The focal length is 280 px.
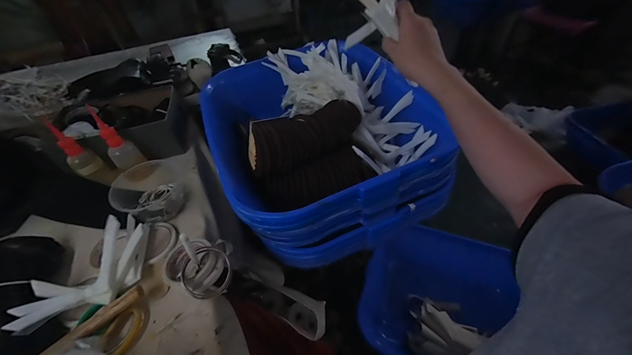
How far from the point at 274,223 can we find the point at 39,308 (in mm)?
400

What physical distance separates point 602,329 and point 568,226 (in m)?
0.109

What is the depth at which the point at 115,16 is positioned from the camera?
2.152 m

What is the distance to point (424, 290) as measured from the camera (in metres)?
1.073

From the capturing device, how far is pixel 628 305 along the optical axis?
0.188 m

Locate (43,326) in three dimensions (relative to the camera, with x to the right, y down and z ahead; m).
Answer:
(-0.432, 0.236, 0.437)

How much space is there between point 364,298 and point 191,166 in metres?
0.774

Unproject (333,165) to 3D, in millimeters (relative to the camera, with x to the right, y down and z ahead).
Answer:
(39, -27, 630)

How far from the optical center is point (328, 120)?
25.06 inches

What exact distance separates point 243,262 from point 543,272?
21.38 inches

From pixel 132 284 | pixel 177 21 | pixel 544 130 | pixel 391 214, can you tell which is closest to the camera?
pixel 132 284

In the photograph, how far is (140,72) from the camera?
78.5 cm

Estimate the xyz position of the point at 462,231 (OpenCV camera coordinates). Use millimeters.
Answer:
(680, 249, 1283)

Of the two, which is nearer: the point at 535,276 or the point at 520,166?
the point at 535,276

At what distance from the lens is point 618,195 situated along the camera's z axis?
1066 millimetres

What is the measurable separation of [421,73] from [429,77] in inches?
0.49

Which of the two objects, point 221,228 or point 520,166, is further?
point 221,228

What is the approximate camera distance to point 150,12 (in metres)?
2.215

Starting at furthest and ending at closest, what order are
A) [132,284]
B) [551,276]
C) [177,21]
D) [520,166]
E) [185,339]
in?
[177,21], [132,284], [185,339], [520,166], [551,276]

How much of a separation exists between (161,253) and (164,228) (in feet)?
0.178

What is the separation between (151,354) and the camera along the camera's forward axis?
0.427 m

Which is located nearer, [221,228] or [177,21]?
[221,228]

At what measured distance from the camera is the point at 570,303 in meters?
0.228
